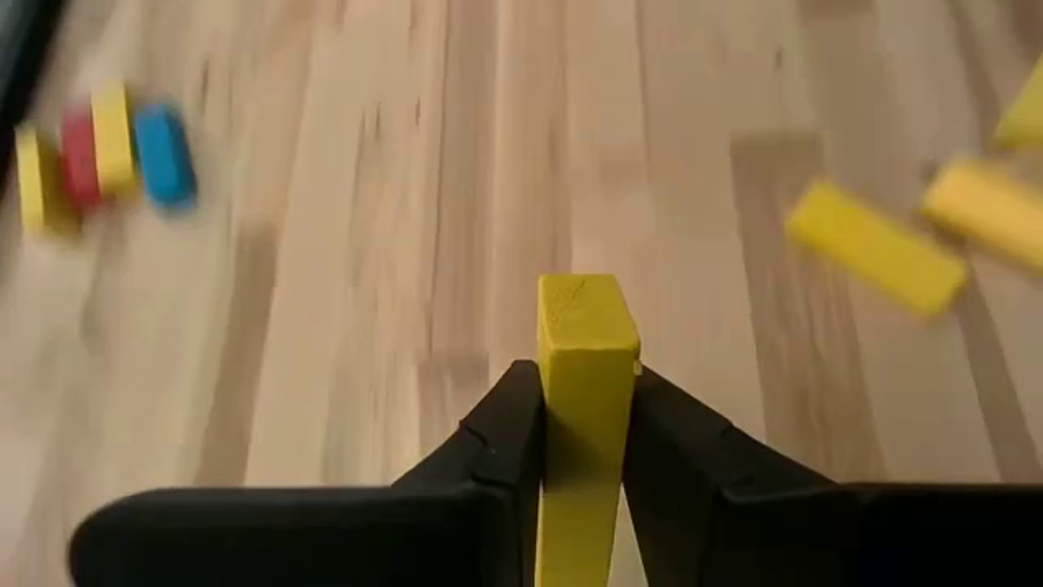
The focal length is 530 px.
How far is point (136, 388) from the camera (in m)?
0.302
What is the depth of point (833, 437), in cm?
23.3
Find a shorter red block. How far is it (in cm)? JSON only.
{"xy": [77, 124], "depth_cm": 35.7}
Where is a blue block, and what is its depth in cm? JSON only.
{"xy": [165, 157], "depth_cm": 33.4}
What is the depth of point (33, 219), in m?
0.324
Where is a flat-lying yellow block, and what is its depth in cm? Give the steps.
Position in the image: (983, 204)
Edges: (981, 240), (1010, 176)
Size in the image = sqrt((1010 - 981)**2 + (240 - 176)**2) = 70 px
Real size ~ 2.9 cm
Distance = focal length * real size / size in the image = 530 * 2.9 / 70 = 22.0 cm
